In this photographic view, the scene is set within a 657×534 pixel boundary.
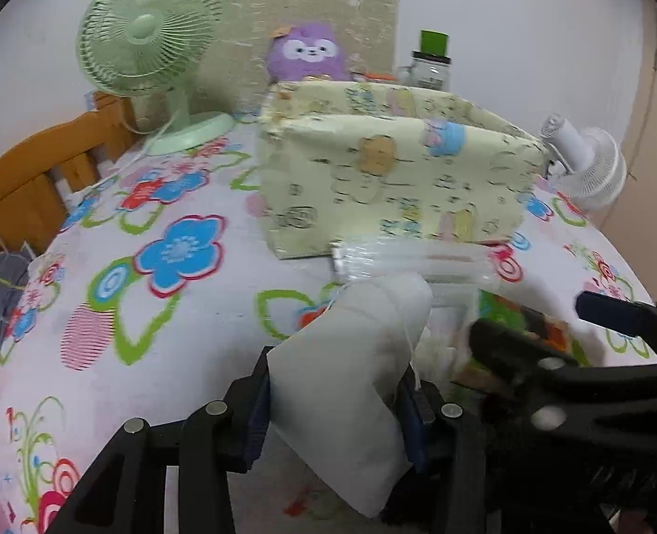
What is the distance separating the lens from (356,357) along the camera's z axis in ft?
0.287

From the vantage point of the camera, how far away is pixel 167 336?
0.153 meters

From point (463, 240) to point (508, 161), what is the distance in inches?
2.84

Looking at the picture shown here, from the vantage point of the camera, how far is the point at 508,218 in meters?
0.190

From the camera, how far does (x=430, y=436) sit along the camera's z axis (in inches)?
2.58

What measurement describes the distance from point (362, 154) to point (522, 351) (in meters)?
0.118

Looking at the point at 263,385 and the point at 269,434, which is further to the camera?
the point at 269,434

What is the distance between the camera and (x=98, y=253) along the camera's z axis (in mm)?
210

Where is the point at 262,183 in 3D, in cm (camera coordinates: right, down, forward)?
(-3.7, -4.7, 15.3)

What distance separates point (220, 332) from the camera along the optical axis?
0.157 m

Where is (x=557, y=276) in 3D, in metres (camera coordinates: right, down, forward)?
(0.201, 0.006, 0.192)

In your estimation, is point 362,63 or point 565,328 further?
point 362,63

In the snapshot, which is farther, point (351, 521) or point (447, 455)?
point (351, 521)

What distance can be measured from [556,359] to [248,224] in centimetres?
22.4

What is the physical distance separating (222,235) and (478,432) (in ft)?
0.708

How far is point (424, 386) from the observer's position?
8.5cm

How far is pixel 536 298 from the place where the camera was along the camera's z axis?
175mm

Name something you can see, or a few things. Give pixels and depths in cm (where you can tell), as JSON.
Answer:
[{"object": "green fan", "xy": [147, 35]}, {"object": "white soft pouch", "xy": [351, 384], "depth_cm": 8.4}]
